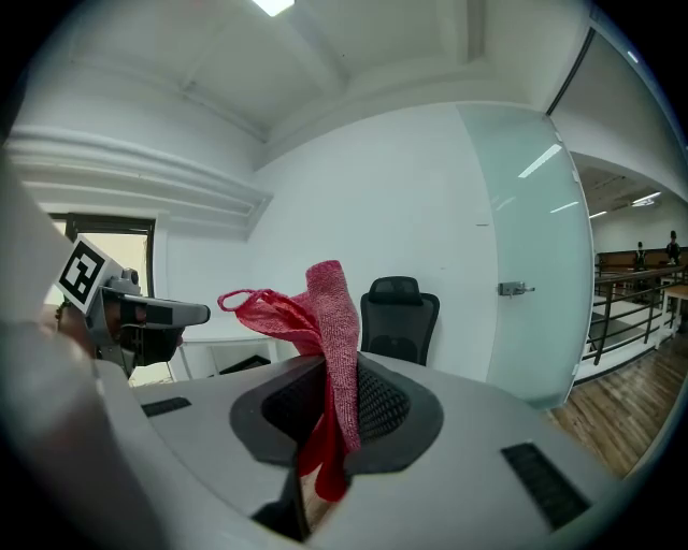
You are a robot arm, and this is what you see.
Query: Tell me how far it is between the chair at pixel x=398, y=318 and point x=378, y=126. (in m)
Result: Best guess: 1.59 m.
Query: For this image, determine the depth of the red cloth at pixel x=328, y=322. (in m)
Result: Depth: 0.09 m.
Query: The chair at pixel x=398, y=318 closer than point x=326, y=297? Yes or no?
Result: No.
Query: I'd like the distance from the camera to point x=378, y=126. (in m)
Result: Roughly 1.12 m.
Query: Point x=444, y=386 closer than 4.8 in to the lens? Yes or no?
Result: Yes.
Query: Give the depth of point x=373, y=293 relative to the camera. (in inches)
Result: Point x=373, y=293 sits about 43 in away.
